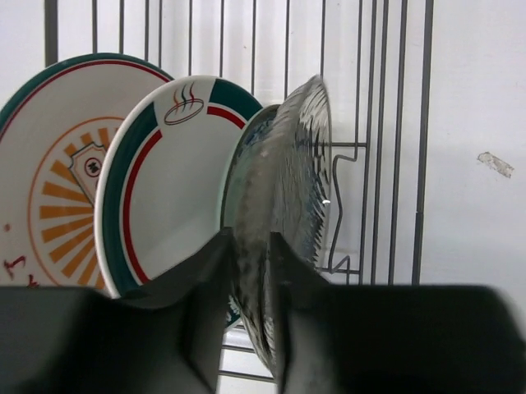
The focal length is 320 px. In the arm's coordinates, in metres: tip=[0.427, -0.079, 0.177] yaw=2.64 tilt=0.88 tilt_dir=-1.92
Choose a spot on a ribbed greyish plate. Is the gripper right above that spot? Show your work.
Ribbed greyish plate: pixel (285, 160)
Going straight down, the gripper lands at: (249, 235)
Offset right in the image ≈ 0.014 m
Offset up in the image ≈ 0.037 m
Image right, in the arm's axes = (cos(yaw), sin(yaw)) = (cos(2.64), sin(2.64)) = (-0.877, 0.481)
Image up, in the arm's axes = (-sin(yaw), cos(yaw)) = (-0.481, -0.877)
Move = offset right × image right + offset up × image up = 0.014 × (-0.877, 0.481) + 0.037 × (-0.481, -0.877) = (-0.030, -0.026) m
Goal = tip + move = (0.427, -0.079) + (-0.030, -0.026) = (0.397, -0.105) m
Distance to move = √((-0.030)² + (-0.026)²) = 0.040 m
Lined up (within 0.02 m)? 0.040 ≥ 0.02, so no
